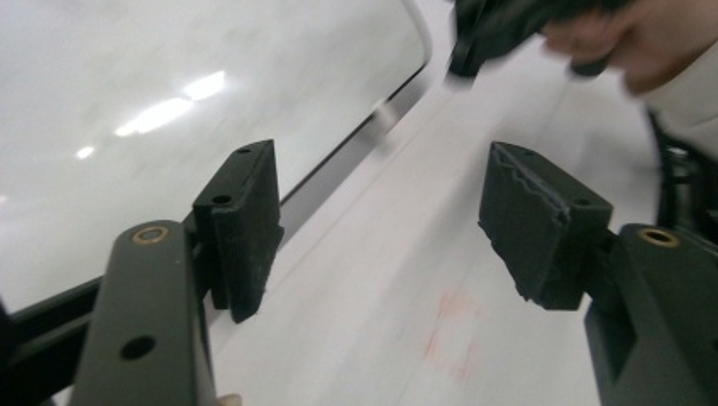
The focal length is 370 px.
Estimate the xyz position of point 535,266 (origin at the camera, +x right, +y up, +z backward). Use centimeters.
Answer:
(4.4, -1.6, -9.1)

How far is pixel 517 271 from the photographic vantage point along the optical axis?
0.325 ft

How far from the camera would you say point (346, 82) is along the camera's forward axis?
0.27 meters

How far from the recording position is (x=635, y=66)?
25.0 centimetres

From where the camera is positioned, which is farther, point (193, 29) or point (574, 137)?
point (574, 137)

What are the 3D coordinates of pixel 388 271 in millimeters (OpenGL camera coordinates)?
(19, -44, -240)

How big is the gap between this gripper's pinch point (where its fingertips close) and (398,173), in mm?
190

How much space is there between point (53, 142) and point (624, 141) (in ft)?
1.48

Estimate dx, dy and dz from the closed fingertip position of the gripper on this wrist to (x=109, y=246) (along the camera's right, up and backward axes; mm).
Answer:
(-117, -24, -56)

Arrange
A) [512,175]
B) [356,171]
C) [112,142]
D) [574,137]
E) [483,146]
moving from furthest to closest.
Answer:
[574,137] > [483,146] > [356,171] > [112,142] > [512,175]

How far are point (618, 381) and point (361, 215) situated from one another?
20.4cm

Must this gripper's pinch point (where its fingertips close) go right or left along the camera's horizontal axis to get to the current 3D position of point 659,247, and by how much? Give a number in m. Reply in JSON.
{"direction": "right", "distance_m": 0.053}

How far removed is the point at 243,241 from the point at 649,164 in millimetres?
411

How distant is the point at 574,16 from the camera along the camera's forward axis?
7.30 inches

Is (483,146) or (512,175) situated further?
(483,146)

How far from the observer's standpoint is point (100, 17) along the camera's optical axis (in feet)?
0.57

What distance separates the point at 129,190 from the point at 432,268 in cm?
18.0

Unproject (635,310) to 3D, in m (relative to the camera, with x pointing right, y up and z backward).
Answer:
(0.048, -0.019, -0.064)

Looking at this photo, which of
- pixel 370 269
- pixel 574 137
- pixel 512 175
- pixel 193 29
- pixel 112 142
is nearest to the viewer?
pixel 512 175

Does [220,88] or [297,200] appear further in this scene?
[297,200]

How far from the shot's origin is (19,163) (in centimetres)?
14.7

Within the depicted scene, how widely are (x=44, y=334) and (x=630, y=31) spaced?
0.31 metres

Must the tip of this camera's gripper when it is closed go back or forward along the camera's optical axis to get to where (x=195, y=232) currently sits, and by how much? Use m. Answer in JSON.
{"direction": "back", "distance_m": 0.027}

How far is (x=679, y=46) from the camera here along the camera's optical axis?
22.5 centimetres

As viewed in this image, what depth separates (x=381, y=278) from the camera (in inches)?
9.29

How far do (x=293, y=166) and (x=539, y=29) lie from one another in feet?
0.50

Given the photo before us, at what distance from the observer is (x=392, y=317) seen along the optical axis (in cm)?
22.1
